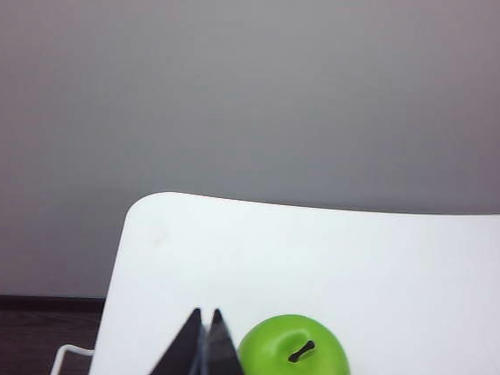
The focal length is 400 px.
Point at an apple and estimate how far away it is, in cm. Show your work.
Position in the image: (294, 349)
Edges: (239, 344), (340, 344)
Span in the image = 340 - 239 = 101 px
Physical span ~ 7.0 cm
Distance from the camera = focal length * physical span / span in the image = 400 * 7.0 / 101 = 27.7 cm
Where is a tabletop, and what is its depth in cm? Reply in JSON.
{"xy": [325, 252], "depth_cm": 44.3}
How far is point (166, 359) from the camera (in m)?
0.079
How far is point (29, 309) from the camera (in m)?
1.095
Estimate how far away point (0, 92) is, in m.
0.734
